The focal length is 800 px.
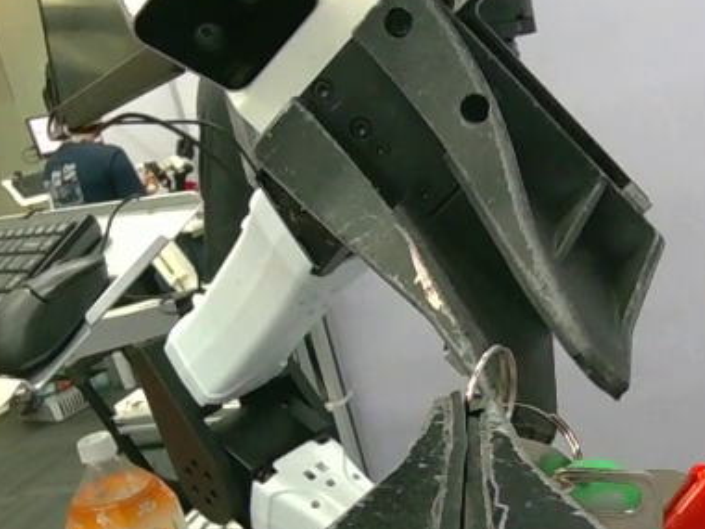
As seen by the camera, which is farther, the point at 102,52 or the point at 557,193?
the point at 102,52

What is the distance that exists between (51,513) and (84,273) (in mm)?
2765

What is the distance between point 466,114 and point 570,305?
6.2cm

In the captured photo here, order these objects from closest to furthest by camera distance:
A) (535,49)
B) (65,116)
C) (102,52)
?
(535,49)
(102,52)
(65,116)

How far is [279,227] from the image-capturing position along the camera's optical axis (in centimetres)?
40.2

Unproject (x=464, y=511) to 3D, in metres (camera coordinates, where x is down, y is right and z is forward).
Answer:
(0.028, 0.013, 0.089)

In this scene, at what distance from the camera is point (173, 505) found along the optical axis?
0.748m

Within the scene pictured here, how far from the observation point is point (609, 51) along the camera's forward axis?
0.599 metres

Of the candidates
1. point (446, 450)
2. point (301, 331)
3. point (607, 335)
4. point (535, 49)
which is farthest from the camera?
point (535, 49)

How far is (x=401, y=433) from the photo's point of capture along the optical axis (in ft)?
2.492

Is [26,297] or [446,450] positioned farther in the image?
[26,297]

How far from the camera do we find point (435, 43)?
0.682 feet

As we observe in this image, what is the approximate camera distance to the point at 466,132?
199mm

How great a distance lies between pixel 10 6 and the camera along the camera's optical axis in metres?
4.544

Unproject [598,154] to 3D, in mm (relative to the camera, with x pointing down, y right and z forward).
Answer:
(-33, 74, 236)

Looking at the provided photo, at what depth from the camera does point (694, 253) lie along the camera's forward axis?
611 millimetres

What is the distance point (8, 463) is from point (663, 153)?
3666 mm

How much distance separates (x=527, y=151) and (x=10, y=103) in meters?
4.792

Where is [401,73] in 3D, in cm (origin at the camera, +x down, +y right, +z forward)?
(-4.9, 1.4, 21.1)

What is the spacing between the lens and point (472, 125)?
7.85 inches

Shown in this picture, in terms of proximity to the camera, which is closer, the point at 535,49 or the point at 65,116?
the point at 535,49

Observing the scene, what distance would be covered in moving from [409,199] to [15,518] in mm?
3230

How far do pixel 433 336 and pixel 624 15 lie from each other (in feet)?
1.024
